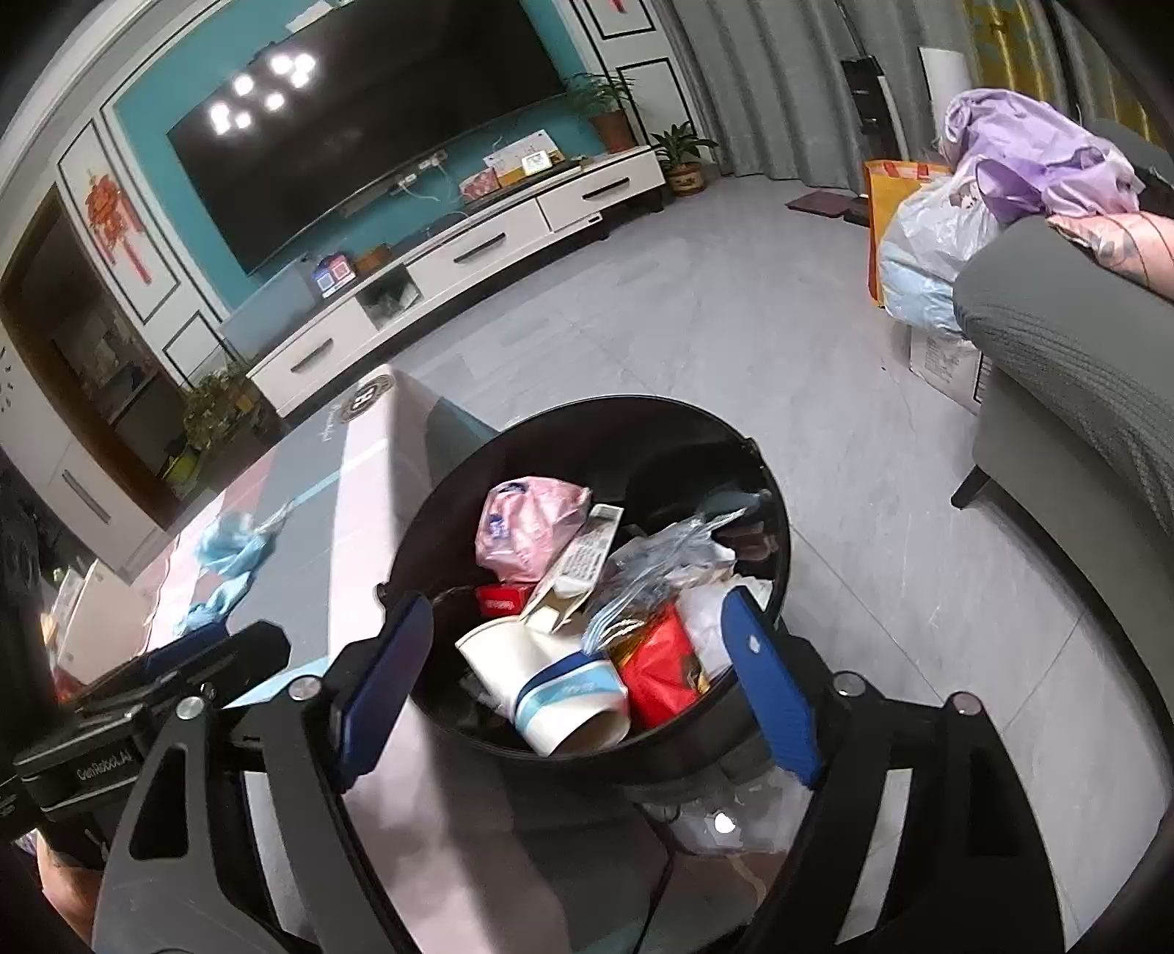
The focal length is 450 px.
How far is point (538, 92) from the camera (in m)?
1.499
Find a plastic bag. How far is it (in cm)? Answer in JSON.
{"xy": [927, 243], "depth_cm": 48.9}
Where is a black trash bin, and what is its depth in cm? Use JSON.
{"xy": [646, 455], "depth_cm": 30.7}
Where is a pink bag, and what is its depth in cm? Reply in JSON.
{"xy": [532, 518], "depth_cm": 28.3}
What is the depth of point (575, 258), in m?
1.770
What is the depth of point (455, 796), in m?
0.168
